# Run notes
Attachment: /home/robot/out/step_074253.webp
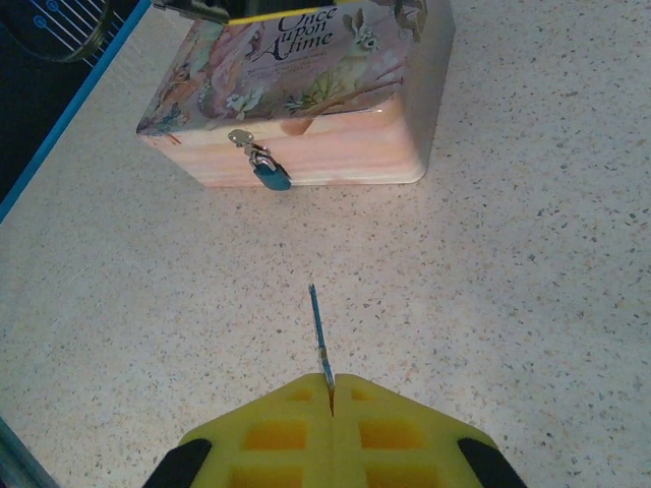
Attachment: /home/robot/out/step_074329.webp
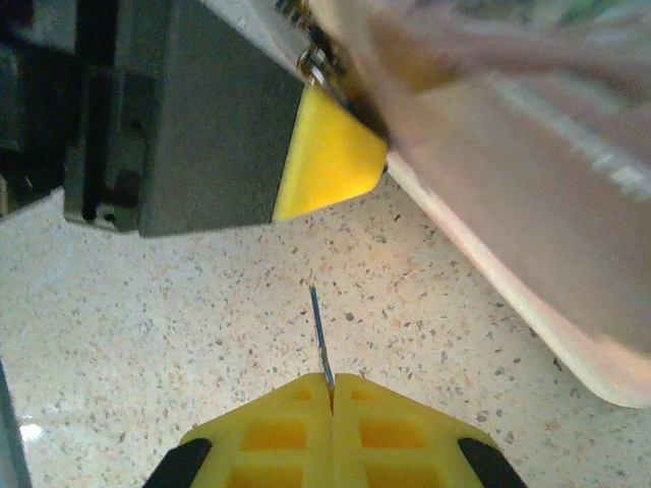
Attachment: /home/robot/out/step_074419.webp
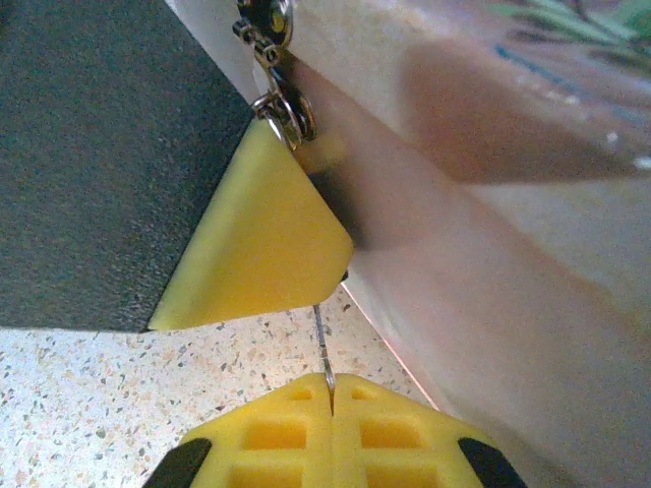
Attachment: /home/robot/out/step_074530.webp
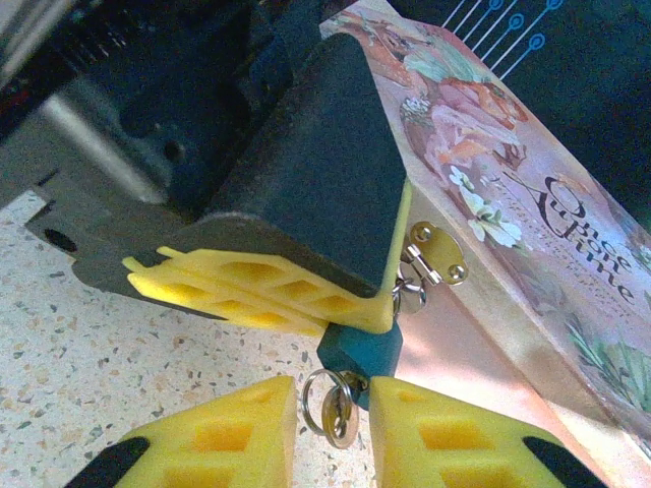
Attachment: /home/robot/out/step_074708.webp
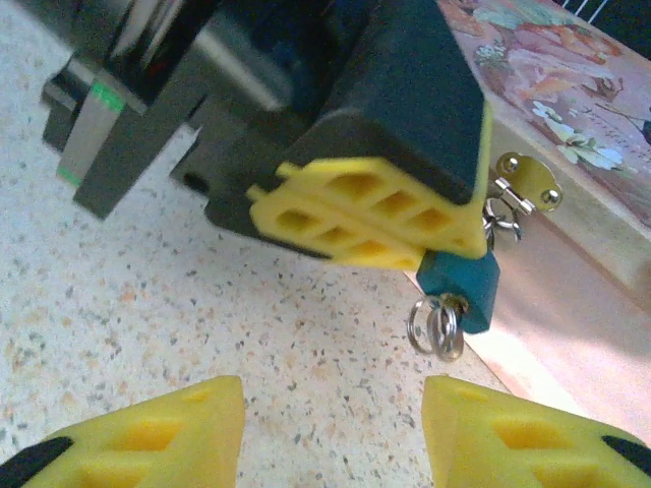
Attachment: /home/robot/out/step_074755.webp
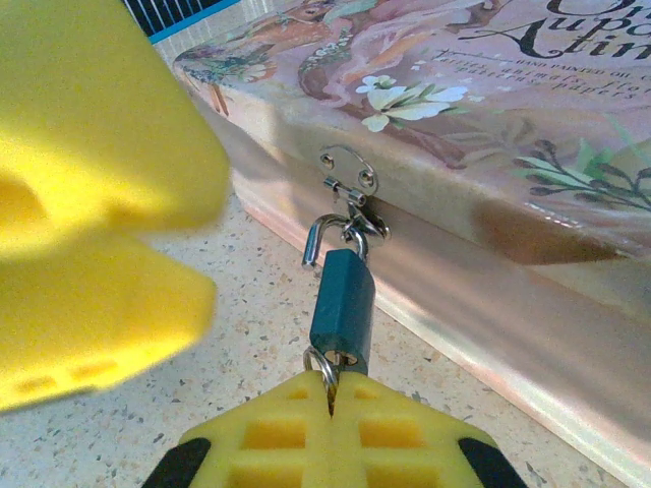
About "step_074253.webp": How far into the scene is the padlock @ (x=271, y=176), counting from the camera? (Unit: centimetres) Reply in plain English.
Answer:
32.7 cm from the camera.
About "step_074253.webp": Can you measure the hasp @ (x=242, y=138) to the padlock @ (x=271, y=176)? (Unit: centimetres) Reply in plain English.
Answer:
Close to 4.1 cm.
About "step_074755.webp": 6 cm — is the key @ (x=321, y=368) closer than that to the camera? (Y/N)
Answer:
N
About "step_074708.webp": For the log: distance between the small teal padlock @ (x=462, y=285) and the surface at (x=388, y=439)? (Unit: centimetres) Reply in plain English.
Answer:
I get 7.0 cm.
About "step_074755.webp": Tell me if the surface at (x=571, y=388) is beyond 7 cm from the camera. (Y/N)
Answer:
Y
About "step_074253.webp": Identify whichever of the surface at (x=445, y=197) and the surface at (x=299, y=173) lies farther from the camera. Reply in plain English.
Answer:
My answer is the surface at (x=299, y=173).
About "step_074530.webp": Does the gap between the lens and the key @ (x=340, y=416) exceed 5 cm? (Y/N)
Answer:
Y
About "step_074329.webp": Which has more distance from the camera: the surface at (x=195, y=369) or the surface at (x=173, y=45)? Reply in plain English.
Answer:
The surface at (x=195, y=369) lies farther out.
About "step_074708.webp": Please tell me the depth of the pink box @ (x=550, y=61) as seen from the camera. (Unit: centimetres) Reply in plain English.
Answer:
17.5 cm.
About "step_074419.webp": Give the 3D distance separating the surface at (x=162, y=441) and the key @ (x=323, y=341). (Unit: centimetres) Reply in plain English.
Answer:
It's about 6.9 cm.
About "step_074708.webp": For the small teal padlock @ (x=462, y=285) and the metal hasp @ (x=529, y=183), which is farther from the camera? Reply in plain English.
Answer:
The metal hasp is farther.
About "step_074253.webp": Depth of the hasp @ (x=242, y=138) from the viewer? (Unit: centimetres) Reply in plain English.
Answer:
29.9 cm from the camera.
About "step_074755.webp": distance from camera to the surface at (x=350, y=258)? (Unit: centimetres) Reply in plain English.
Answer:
Its depth is about 10.6 cm.
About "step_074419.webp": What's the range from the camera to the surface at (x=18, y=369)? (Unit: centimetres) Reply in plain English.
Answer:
The surface at (x=18, y=369) sits about 17.6 cm away.
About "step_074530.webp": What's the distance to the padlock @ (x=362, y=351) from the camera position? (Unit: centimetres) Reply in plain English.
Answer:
Somewhere near 9.4 cm.
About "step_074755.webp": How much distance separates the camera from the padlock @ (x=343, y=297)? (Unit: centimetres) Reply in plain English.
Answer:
Depth: 9.7 cm.
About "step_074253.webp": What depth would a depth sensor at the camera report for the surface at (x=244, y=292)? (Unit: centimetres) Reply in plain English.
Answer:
Its depth is about 33.3 cm.
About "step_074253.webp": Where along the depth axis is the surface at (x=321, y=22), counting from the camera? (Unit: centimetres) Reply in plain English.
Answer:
The camera is 29.9 cm from the surface at (x=321, y=22).
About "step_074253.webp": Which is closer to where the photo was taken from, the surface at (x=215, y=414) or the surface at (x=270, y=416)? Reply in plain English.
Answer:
The surface at (x=270, y=416) is closest.
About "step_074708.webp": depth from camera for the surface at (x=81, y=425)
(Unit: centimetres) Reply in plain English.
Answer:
Depth: 6.9 cm.
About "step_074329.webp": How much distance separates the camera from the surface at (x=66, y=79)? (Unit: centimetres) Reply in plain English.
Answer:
It's about 8.8 cm away.
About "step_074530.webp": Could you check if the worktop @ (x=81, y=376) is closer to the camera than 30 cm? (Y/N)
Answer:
Y
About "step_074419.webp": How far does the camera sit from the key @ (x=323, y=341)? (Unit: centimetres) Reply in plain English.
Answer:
14.9 cm.
